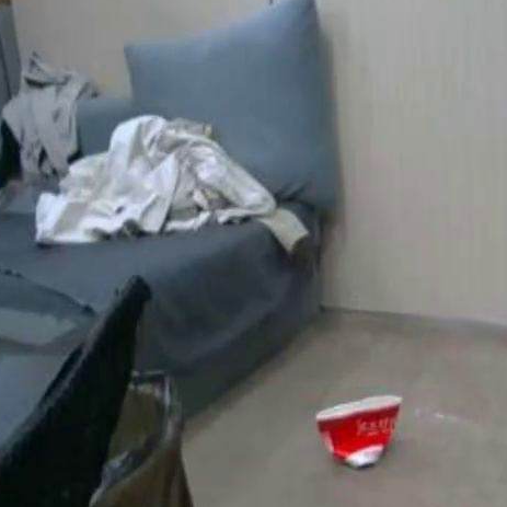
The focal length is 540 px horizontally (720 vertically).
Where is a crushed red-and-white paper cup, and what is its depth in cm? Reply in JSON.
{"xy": [357, 429], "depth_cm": 96.4}
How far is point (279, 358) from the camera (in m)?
1.386
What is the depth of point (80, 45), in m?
1.923
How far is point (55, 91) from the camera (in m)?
1.834
